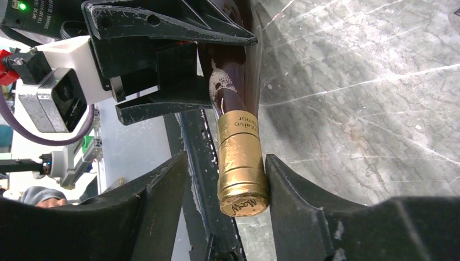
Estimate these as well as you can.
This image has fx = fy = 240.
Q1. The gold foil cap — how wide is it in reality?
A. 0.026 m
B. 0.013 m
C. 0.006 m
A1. A

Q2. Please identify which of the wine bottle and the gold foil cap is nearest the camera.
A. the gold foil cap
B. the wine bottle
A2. A

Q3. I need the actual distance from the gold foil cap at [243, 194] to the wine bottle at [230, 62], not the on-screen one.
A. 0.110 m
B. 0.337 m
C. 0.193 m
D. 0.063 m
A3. A

